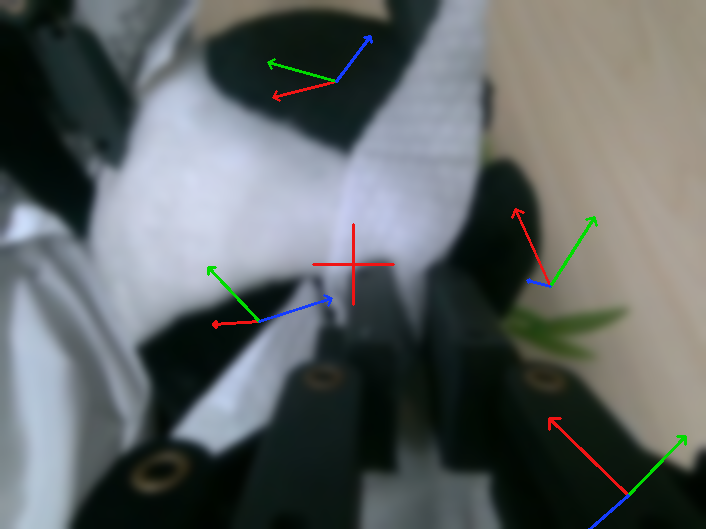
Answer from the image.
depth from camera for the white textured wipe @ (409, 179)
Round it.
4 inches

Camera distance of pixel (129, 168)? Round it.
7 inches

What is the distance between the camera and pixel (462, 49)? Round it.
4 inches

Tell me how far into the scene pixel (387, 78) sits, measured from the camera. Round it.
6 inches

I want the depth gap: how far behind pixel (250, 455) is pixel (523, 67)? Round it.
8 inches

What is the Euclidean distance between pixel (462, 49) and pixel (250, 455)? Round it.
3 inches

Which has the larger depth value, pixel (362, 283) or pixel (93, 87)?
Pixel (93, 87)

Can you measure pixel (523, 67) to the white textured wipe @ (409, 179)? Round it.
7 inches

